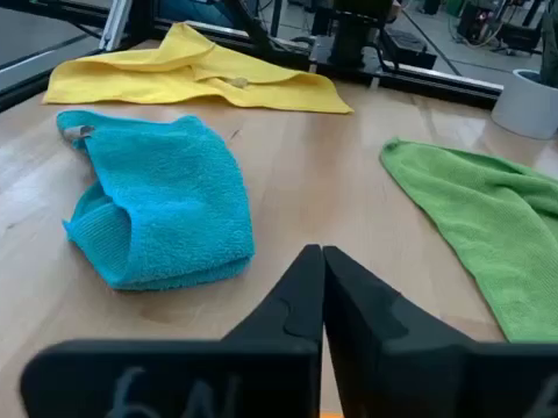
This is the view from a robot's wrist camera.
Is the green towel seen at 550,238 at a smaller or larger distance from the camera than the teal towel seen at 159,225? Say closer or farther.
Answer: farther
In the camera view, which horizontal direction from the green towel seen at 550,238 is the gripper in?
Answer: left
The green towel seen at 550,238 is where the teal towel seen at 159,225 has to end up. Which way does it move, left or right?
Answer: right
